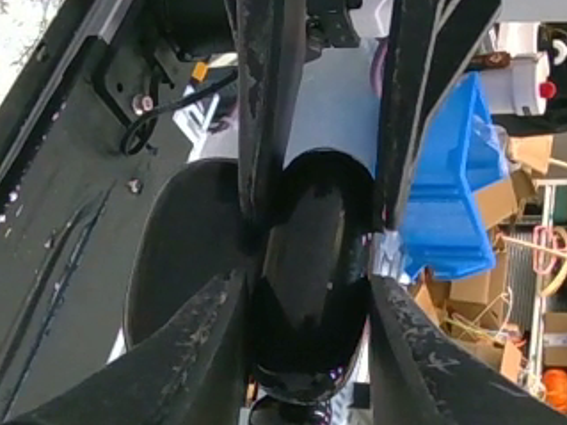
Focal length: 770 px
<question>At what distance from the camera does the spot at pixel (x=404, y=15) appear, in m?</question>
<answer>approximately 0.14 metres</answer>
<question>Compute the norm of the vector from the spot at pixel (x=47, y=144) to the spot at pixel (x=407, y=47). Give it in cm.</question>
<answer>approximately 34 centimetres</answer>
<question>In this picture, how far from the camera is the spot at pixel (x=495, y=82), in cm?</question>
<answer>approximately 105 centimetres</answer>
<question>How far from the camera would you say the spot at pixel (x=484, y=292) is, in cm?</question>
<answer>approximately 367 centimetres</answer>
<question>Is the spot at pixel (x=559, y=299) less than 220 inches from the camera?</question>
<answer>yes</answer>
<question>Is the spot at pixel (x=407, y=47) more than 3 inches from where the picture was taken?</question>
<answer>yes</answer>
